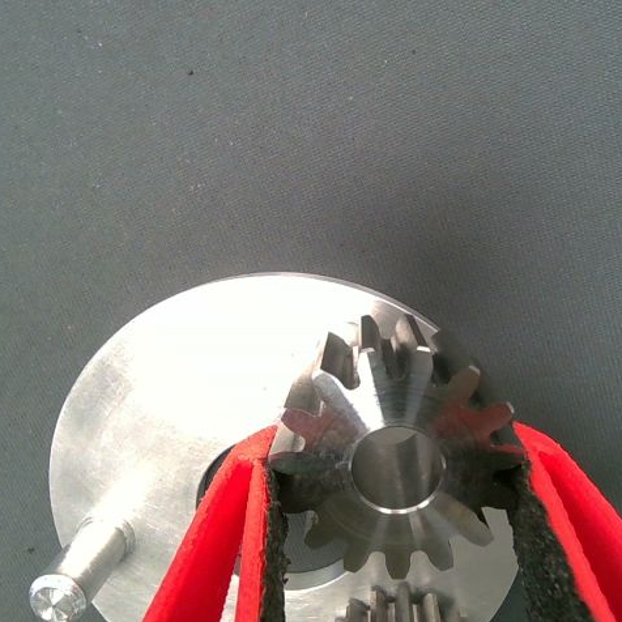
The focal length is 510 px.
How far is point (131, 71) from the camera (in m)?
0.12
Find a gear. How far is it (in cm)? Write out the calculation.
Location: (424, 425)
Edges: (294, 387), (483, 506)
Apparent span = sqrt((483 - 294)^2 + (506 - 387)^2) = 223 px
Real span: about 3.7 cm
Depth = focal length * real span / apparent span = 510 * 3.7 / 223 = 8.5 cm
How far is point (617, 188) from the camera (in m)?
0.12
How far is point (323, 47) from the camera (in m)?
0.12
